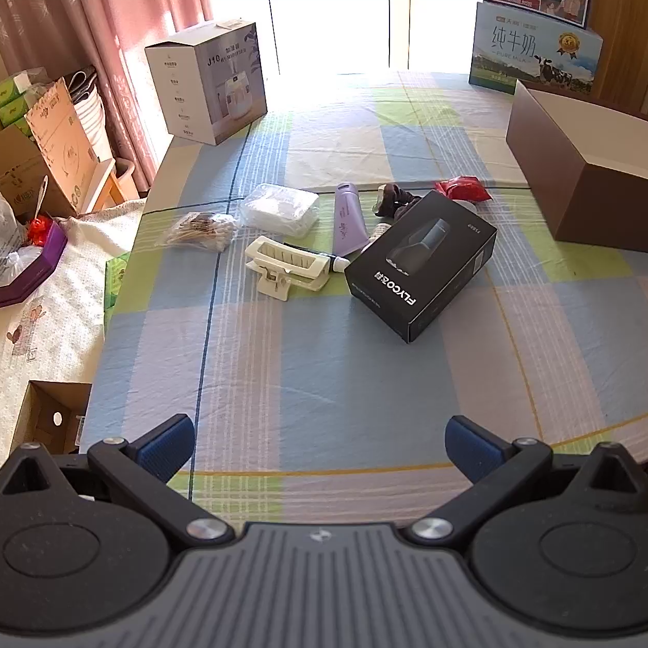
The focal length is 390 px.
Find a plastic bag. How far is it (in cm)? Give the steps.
Pixel: (277, 210)
Opposite edges: (241, 202), (317, 218)
Apparent span = sqrt((317 - 241)^2 + (218 - 202)^2) = 78 px
True span: about 9.3 cm
Distance from the camera = focal length * true span / apparent span = 390 * 9.3 / 78 = 46.5 cm
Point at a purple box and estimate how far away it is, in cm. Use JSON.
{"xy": [25, 284], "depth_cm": 79.5}
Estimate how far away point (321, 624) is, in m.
0.04
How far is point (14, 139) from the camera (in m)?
0.75
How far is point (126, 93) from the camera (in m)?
1.31
